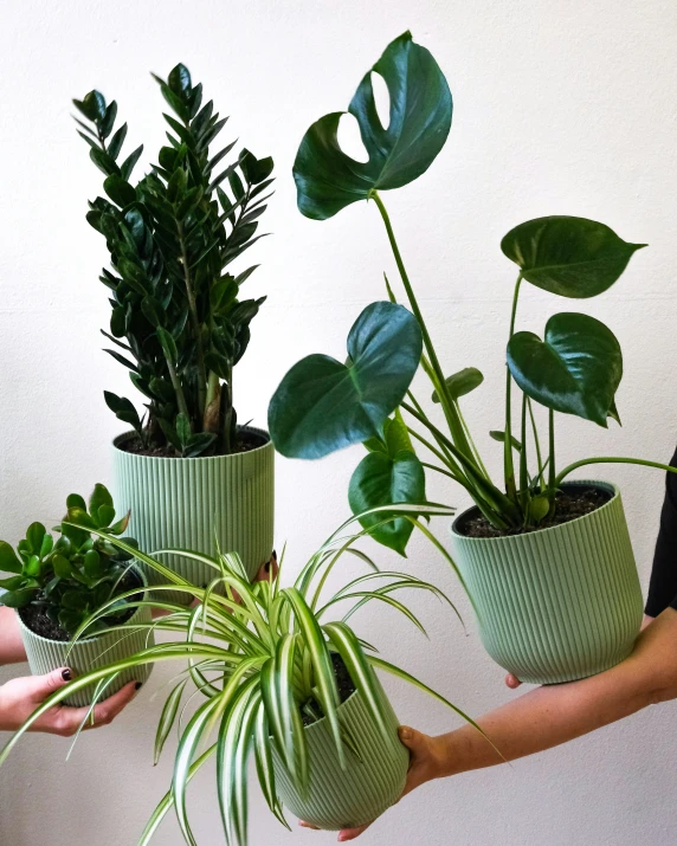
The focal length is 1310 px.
Depth reading at the potted plant @ [572, 368]? Answer: Around 132 centimetres
Is the gap between the camera and the green stalk @ [426, 340] smaller than 300 centimetres? (Y/N) Answer: Y
Based on this photo, what's the distance between the potted plant @ [572, 368] and the green ribbed pot @ [555, 593]? Answer: Around 26 centimetres
So how far away from us is the monstera leaf @ [379, 141] in this picture? Answer: Around 139 centimetres
What's the z-distance of the zz plant @ [176, 266] from the camera? Answer: Around 153 centimetres
So how far away from us is the green ribbed pot @ [555, 593] in this picture? Answer: Around 142 centimetres
For point [195, 37] and point [232, 701], how much farther from the camera is the first? Answer: Around 68 centimetres
Point [585, 443] is how far from the camera? Answer: Around 199 centimetres
